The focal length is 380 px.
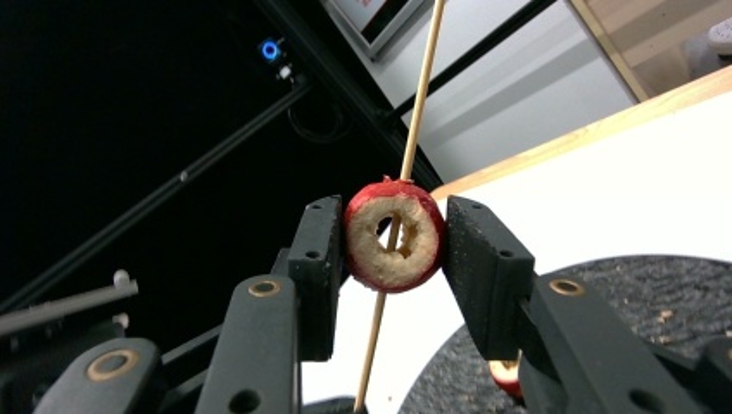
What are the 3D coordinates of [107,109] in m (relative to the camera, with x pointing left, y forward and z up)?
(0.832, 1.205, 0.314)

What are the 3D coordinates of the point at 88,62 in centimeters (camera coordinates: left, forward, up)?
(89.0, 119.9, 46.3)

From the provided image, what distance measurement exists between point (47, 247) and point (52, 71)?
21.31 inches

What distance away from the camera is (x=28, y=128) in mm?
1089

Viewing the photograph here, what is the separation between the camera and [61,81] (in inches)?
45.28

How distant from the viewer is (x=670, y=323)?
0.165 meters

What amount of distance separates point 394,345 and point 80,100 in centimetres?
132.1

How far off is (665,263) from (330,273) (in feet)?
0.617

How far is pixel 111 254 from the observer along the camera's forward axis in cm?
113.1

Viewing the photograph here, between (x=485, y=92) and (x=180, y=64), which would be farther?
(x=485, y=92)

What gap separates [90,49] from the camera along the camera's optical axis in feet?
3.970

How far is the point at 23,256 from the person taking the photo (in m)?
1.034

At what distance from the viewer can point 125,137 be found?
121.6 centimetres

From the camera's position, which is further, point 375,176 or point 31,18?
point 375,176

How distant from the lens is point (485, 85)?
157.4 centimetres

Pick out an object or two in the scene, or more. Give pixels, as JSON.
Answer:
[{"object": "cored fruit ring", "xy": [394, 235]}]

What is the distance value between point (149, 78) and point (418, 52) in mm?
1076

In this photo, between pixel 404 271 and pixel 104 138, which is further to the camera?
pixel 104 138
